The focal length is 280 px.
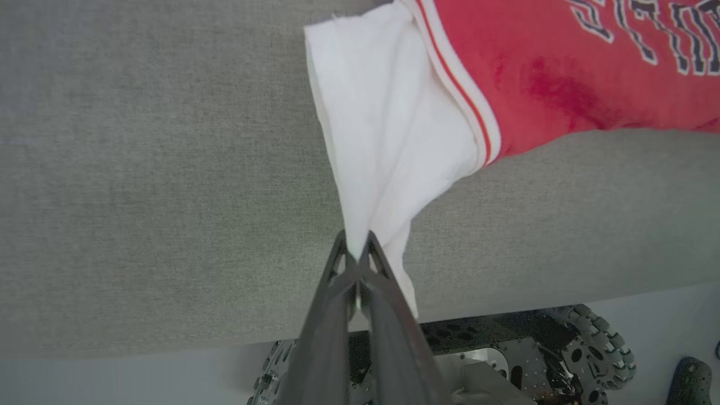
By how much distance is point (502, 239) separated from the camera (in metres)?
0.192

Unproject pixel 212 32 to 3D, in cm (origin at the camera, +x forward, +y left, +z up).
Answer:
(15.4, 8.3, 9.3)

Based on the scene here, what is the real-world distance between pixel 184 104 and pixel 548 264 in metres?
0.264

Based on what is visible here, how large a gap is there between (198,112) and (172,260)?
0.090m

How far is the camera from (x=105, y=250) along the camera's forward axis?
0.160 metres

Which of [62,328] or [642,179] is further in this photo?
[642,179]

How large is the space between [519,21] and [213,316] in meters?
0.247

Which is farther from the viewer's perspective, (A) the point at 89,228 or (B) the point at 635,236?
(B) the point at 635,236

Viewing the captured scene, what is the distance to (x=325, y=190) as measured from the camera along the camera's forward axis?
0.556 ft

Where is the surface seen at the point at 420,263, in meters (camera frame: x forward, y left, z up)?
(0.186, -0.041, -0.046)

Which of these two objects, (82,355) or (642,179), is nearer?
(82,355)

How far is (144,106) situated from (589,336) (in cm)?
60.0

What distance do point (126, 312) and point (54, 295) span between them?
0.142ft

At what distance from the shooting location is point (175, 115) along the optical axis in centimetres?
15.6

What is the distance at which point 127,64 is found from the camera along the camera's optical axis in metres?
0.152

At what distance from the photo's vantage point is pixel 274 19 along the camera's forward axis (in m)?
0.157

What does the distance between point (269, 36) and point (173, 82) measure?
0.199 feet

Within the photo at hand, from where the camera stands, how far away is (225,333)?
6.86 inches

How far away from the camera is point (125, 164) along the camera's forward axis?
0.512 ft

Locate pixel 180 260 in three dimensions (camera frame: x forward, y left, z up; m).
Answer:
(0.167, 0.108, -0.039)

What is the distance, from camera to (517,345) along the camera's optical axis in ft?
1.361
